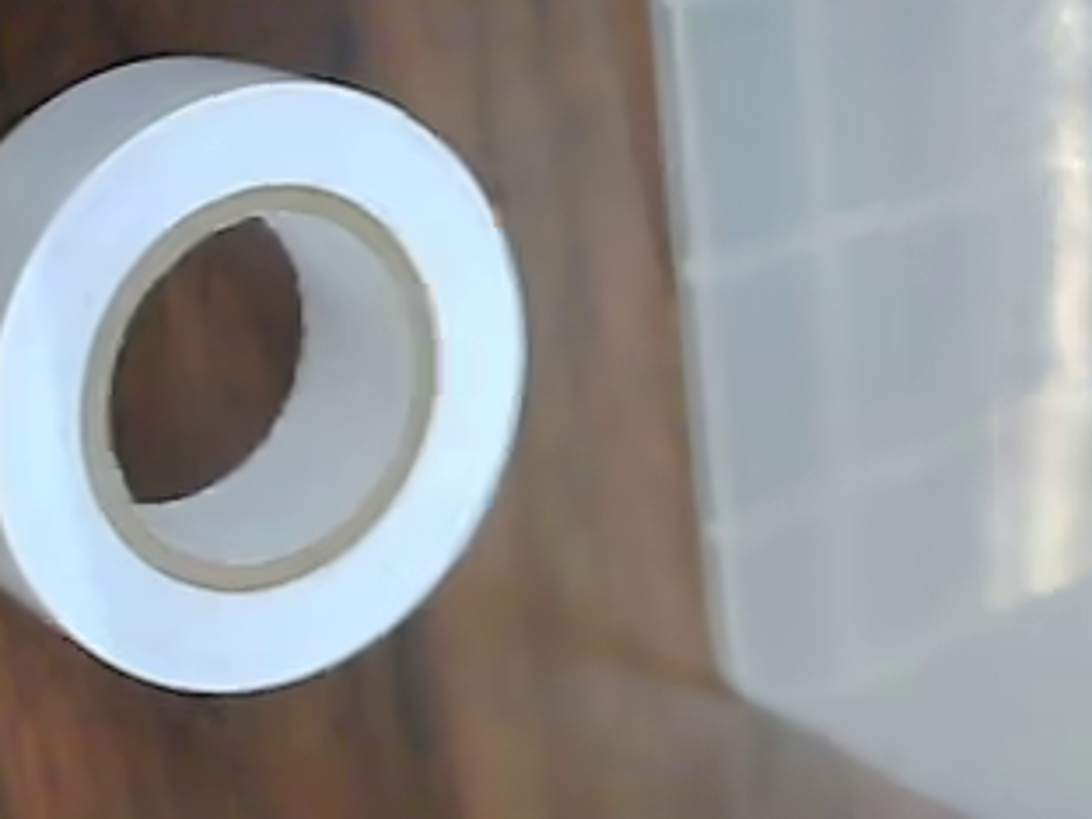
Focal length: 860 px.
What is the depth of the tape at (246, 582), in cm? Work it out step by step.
True size ~ 9.9 cm
Edge pixels: (137, 674), (286, 80)
Apparent size = sqrt((286 - 137)**2 + (674 - 80)**2) = 612 px
Distance = focal length * true size / apparent size = 860 * 9.9 / 612 = 13.9 cm
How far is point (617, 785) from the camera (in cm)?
21.2
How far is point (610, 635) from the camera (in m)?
0.21
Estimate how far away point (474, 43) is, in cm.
17.5
